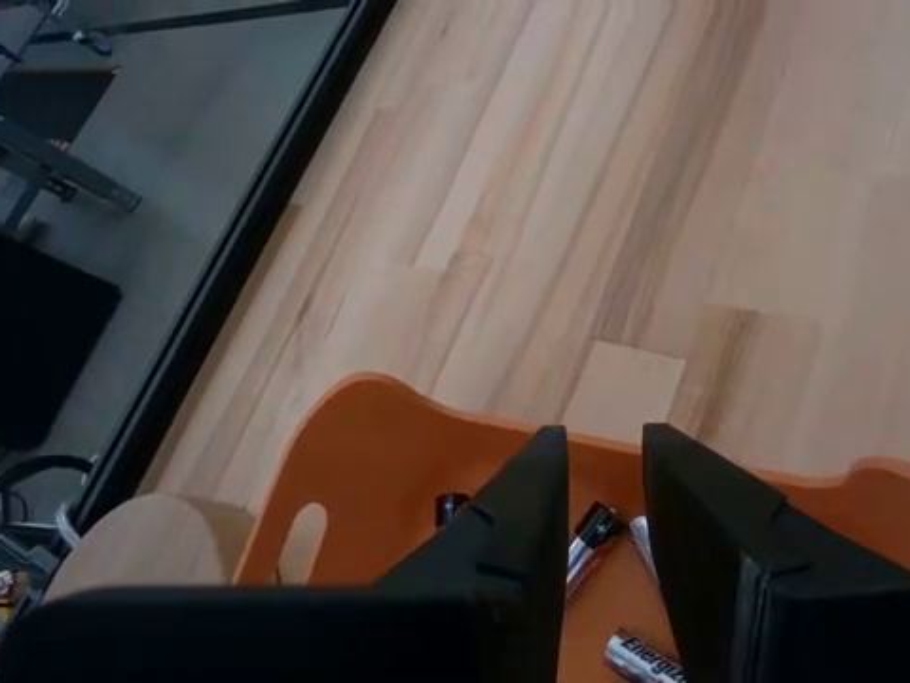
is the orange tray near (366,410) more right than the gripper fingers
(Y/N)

N

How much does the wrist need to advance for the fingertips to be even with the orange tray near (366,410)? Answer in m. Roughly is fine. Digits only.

0.10

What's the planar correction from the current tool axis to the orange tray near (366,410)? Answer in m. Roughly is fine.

left by 0.07, down by 0.04

